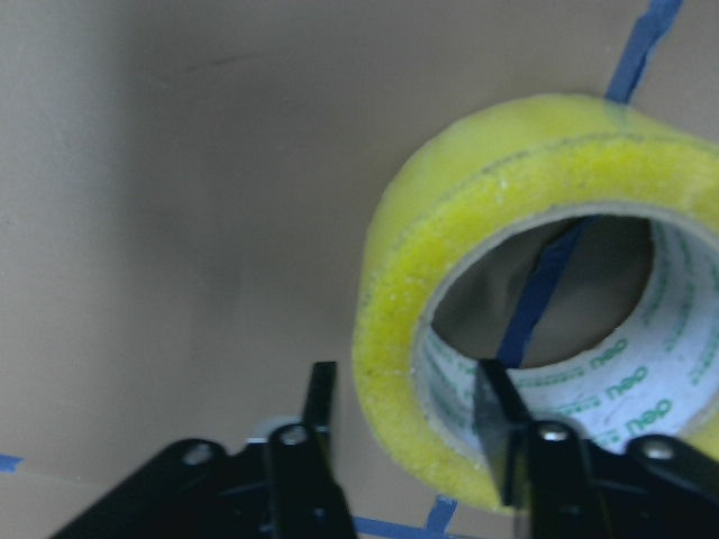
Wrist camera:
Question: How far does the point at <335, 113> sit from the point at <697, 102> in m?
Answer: 0.102m

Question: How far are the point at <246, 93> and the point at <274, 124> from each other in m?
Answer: 0.011m

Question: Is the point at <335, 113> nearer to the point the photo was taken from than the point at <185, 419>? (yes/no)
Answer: yes

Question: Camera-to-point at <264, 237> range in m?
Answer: 0.168m

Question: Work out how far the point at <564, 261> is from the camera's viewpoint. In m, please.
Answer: 0.169m

